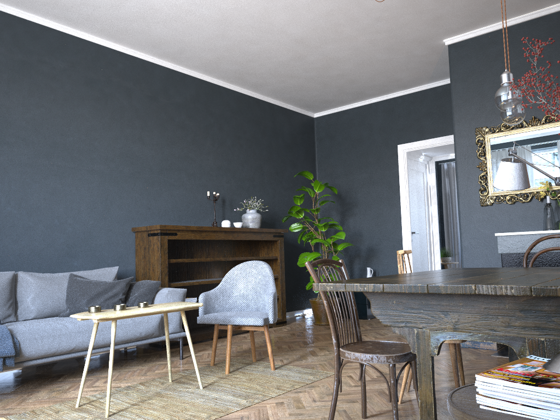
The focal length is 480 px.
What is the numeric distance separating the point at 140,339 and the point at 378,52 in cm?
377

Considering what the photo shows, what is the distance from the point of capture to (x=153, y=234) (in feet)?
15.2

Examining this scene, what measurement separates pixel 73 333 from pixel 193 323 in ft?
6.61

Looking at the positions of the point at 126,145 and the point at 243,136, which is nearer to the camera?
the point at 126,145

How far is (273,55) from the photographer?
17.1 ft

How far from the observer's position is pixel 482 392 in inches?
47.6

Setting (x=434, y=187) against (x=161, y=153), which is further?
(x=434, y=187)

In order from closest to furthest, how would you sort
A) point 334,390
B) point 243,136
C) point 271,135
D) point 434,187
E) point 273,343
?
point 334,390, point 273,343, point 243,136, point 271,135, point 434,187

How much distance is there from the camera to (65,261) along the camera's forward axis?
4284 millimetres

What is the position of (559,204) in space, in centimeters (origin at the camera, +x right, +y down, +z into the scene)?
(244, -12, 423)

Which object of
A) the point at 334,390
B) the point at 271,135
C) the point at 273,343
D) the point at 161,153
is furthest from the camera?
the point at 271,135

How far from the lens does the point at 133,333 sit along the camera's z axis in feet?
12.0

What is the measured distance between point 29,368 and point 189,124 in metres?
2.94

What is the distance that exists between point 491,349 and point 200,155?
11.8ft

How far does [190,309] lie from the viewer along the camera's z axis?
3.17 m

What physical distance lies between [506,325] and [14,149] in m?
3.92

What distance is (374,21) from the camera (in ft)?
14.9

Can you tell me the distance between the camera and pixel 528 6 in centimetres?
435

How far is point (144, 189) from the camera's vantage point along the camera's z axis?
16.3 feet

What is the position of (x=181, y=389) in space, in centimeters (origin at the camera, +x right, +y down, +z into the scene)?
(-64, 111, 313)

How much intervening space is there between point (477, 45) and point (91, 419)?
462 cm

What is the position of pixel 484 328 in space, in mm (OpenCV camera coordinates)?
(711, 384, 1684)
